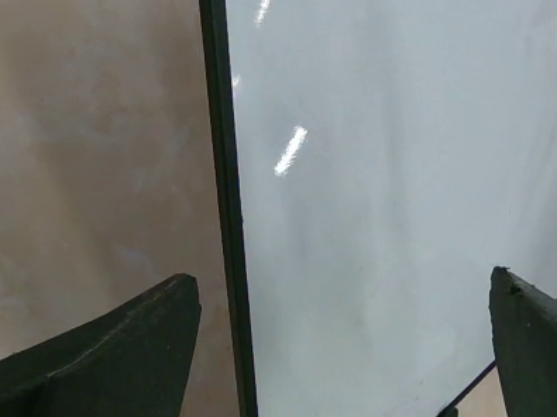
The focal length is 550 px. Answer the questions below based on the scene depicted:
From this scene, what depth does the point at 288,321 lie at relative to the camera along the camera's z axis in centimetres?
20.6

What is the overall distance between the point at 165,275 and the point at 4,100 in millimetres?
112

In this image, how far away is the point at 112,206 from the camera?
28.6cm

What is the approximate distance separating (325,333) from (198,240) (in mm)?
109

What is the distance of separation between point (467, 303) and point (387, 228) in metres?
0.113

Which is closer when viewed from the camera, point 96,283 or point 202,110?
point 96,283

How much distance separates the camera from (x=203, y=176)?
1.050ft

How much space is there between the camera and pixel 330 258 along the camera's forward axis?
212mm

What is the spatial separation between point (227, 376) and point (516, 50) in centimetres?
22.5

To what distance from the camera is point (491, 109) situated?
0.265 meters

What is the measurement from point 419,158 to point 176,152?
5.63 inches

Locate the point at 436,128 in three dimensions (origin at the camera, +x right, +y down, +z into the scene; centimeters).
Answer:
(6.9, -3.5, 23.5)

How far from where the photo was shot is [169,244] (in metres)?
0.297

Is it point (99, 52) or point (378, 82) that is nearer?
point (378, 82)

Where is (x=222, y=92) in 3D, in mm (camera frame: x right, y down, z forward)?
(-15, -32, 157)

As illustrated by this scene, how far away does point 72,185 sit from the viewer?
0.279 meters

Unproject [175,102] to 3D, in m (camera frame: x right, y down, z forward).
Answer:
(-0.058, -0.061, 0.324)

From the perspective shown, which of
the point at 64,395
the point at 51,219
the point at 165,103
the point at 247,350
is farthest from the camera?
the point at 165,103

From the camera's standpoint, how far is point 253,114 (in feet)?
0.547

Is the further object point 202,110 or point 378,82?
point 202,110

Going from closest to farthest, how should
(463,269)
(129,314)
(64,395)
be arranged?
(64,395) → (129,314) → (463,269)

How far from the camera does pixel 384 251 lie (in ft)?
0.773

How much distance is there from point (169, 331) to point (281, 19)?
0.310 ft
